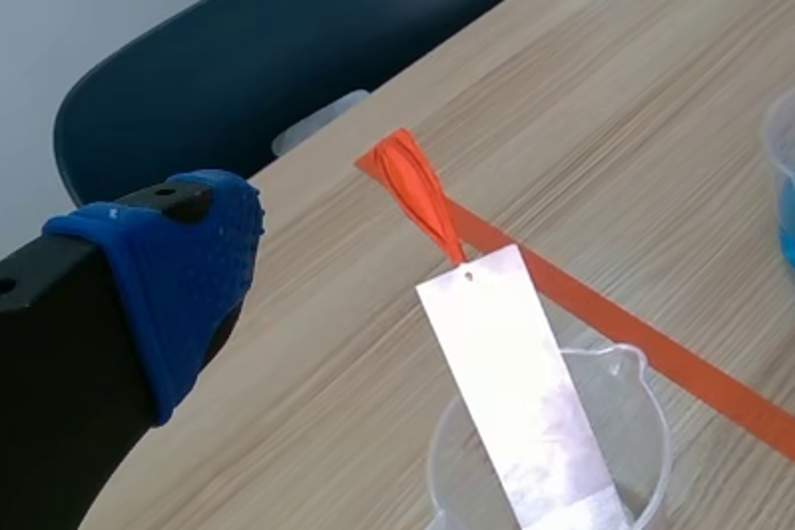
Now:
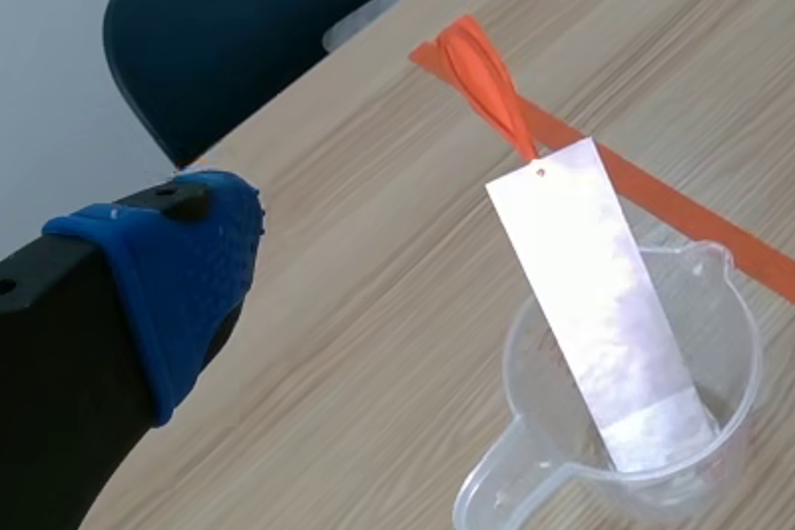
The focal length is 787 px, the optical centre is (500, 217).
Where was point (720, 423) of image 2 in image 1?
[636, 518]
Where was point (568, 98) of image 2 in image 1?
[505, 207]
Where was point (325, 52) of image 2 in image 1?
[274, 156]
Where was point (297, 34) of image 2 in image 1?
[247, 139]
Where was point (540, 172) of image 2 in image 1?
[468, 275]
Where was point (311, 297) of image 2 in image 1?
[245, 396]
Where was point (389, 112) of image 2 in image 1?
[333, 216]
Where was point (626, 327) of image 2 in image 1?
[549, 427]
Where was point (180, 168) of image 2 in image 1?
hidden
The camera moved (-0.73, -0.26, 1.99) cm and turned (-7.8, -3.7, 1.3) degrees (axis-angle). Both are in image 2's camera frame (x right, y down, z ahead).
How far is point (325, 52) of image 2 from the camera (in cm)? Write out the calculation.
In image 1: (274, 156)
Lens distortion: small
Corrected for the turn = (274, 156) rotated by (7.8, 3.7, -1.3) degrees = (322, 53)
Shift in x = 322 − 325 = -3 px, too small to triangulate
Estimated depth ≈ 73.6 cm
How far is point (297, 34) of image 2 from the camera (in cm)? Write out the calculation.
In image 1: (247, 139)
Lens distortion: small
Corrected for the turn = (247, 139) rotated by (7.8, 3.7, -1.3) degrees = (294, 36)
Shift in x = 294 − 297 = -3 px, too small to triangulate
Estimated depth ≈ 70.6 cm
